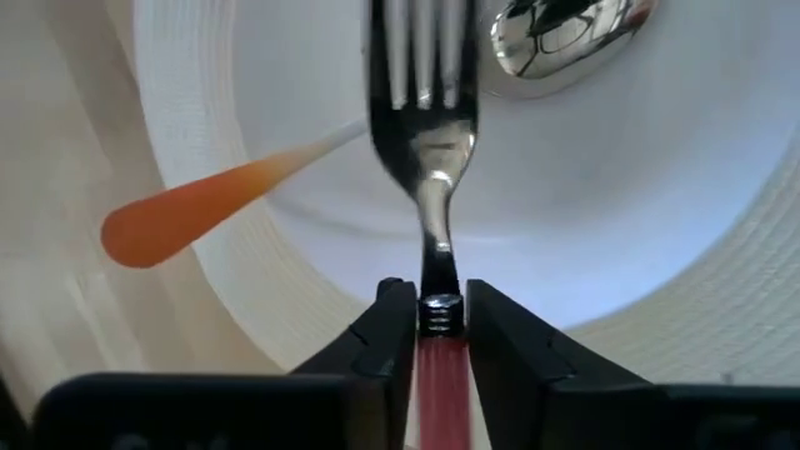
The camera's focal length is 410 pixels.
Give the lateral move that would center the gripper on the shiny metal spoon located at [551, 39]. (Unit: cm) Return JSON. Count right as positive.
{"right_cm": 4.4}
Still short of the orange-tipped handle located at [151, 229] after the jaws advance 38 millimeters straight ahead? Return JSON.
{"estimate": false}
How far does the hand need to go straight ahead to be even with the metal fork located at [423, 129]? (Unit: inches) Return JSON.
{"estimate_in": 0.8}
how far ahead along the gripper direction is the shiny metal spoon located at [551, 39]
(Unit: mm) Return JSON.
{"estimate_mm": 66}
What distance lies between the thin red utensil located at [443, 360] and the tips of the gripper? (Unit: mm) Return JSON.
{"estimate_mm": 20}
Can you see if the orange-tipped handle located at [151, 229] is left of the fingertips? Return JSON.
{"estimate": true}
